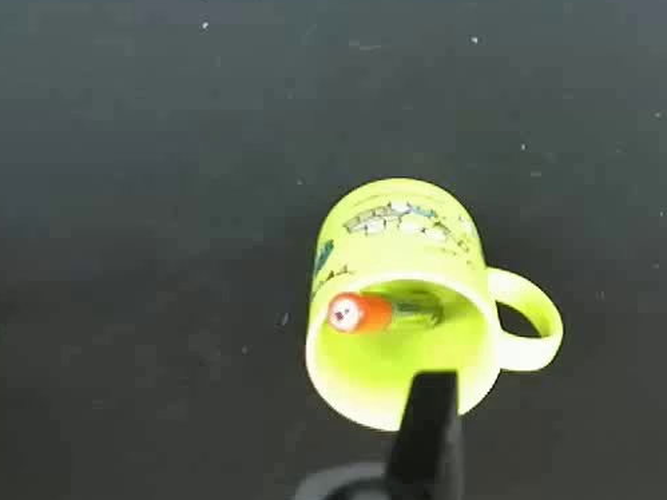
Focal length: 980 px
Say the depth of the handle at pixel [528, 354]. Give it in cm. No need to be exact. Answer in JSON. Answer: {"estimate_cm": 45}
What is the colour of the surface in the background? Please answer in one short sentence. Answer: The surface is dark grey.
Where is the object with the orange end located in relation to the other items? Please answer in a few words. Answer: Inside the yellow mug
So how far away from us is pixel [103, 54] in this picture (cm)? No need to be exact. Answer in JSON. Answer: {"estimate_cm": 47}
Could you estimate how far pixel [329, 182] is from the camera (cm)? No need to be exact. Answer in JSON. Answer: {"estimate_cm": 50}
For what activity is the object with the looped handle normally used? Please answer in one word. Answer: Drinking
